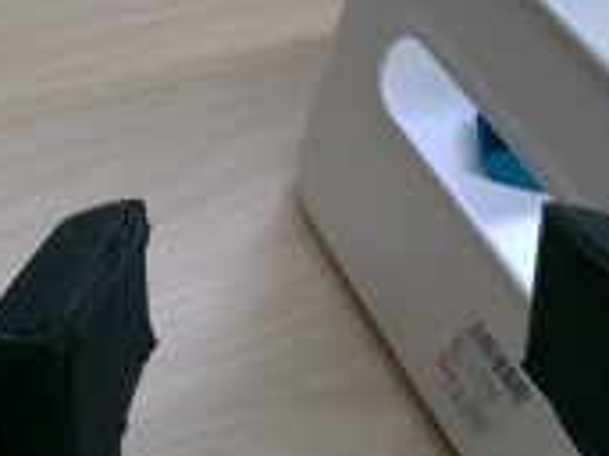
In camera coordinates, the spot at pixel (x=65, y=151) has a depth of 294 mm.
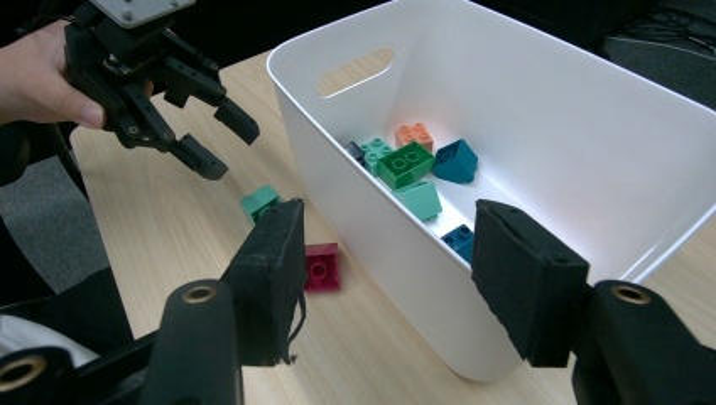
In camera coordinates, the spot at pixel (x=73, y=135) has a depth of 446 mm.
